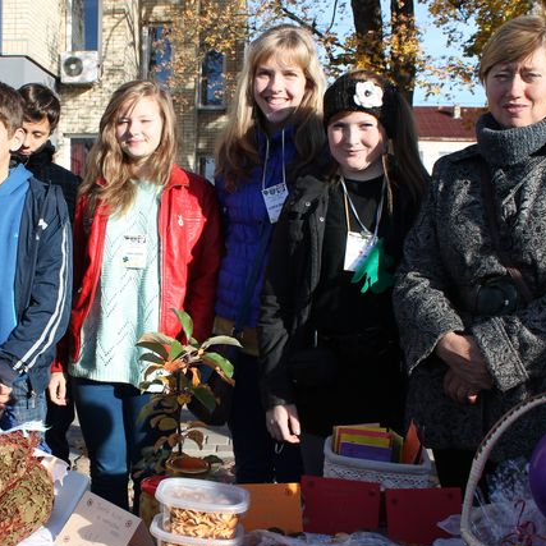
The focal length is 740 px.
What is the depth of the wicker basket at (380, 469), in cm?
216.8
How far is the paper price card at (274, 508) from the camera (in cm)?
190.8
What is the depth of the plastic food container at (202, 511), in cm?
165.2
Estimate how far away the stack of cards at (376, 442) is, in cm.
224.8
